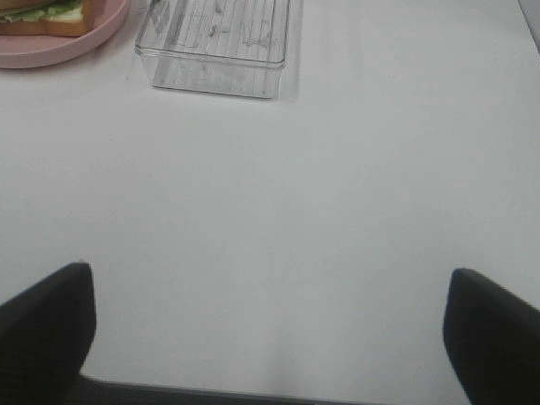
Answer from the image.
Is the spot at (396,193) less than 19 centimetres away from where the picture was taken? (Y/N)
N
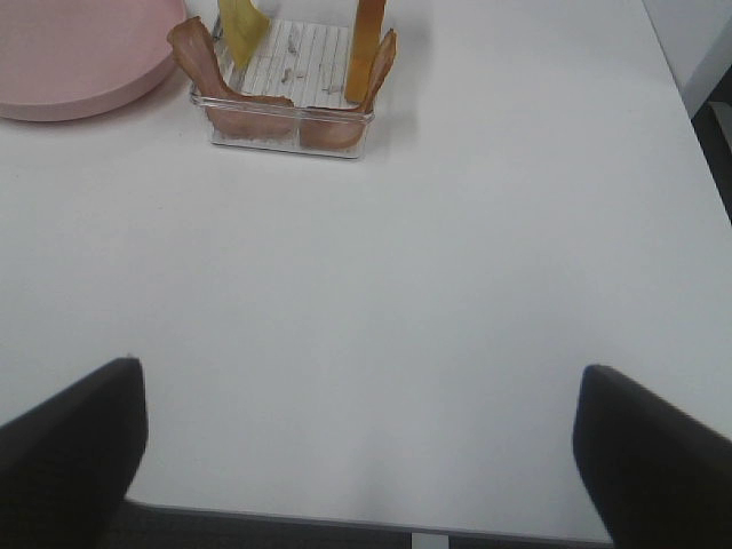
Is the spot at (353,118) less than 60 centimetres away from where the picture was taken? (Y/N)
Y
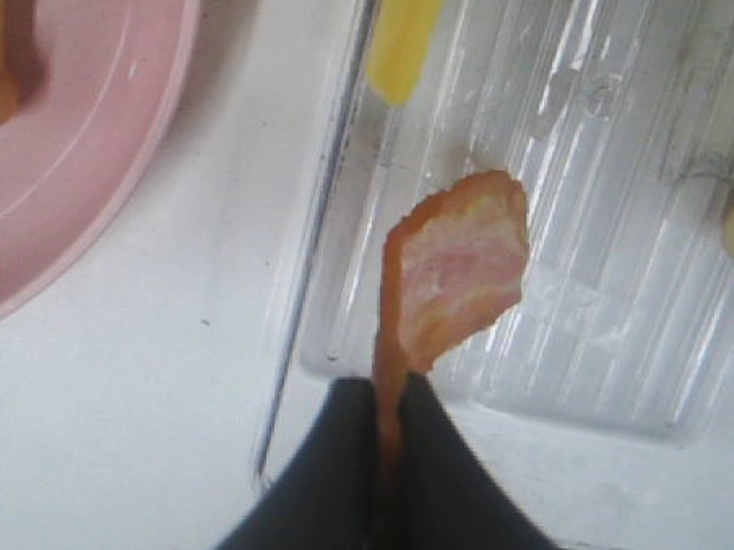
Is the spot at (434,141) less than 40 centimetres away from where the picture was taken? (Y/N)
Y
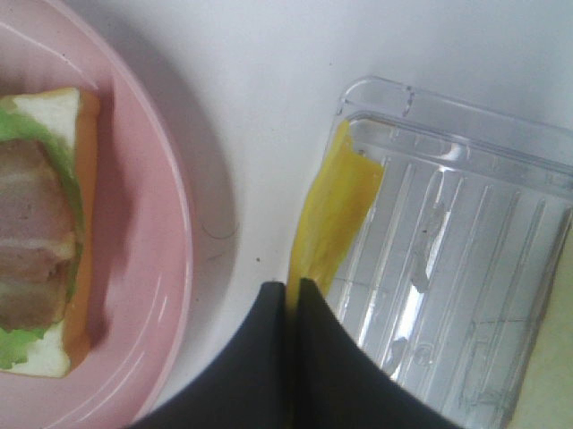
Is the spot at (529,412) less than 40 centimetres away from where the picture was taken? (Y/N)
Y
